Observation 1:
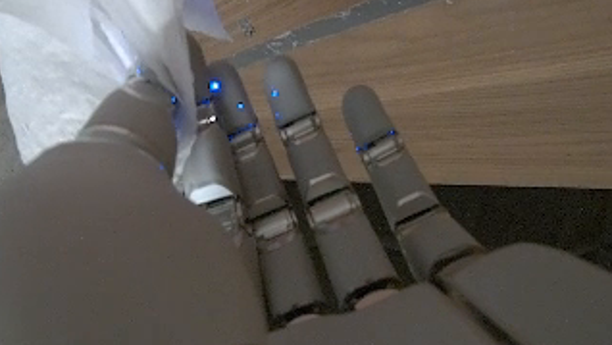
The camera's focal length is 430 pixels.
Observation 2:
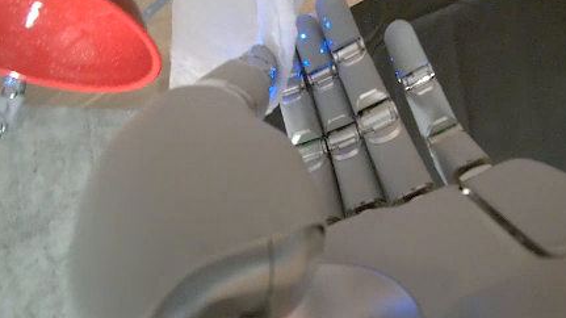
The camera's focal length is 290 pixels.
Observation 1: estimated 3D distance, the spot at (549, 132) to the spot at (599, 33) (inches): 4.3
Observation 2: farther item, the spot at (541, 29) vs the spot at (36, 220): spot at (36, 220)
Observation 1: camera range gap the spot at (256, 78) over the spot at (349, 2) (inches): 5.2
